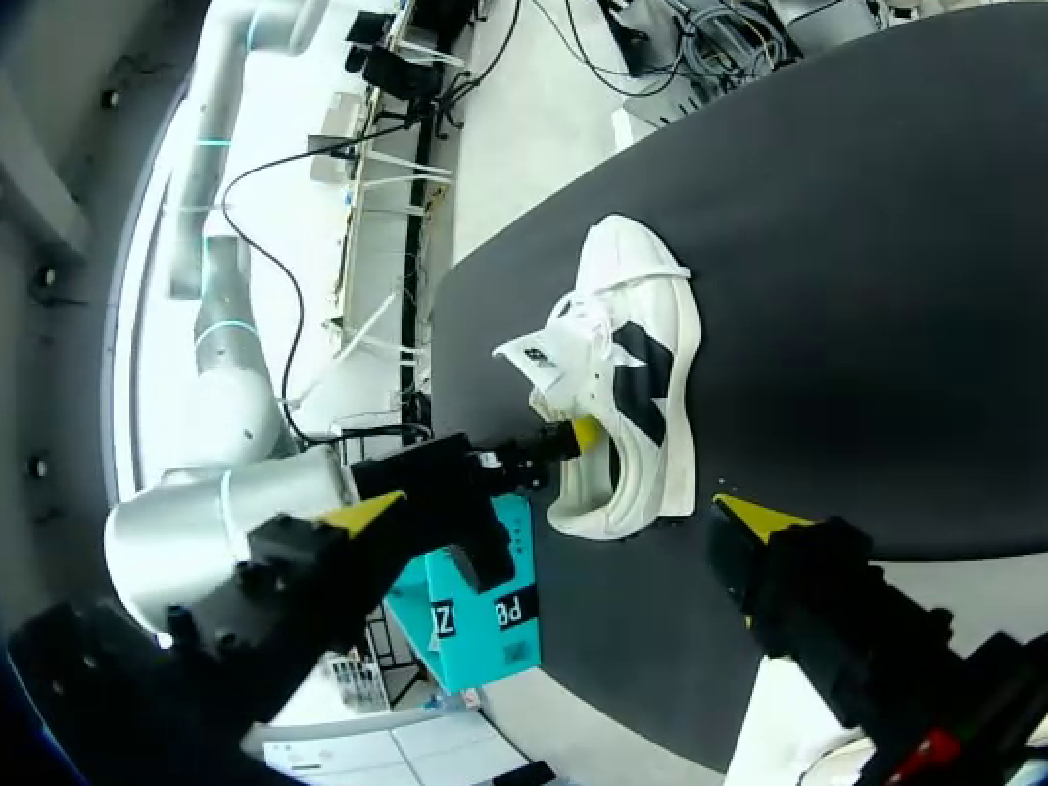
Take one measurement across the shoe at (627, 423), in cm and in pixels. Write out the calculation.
Physical span ≈ 22.9 cm
Opposite edges: (578, 270), (658, 516)
Span in pixels = √((658 - 578)² + (516 - 270)²) = 259 px
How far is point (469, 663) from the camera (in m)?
0.44
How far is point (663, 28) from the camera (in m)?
0.91
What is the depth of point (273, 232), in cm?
271.6
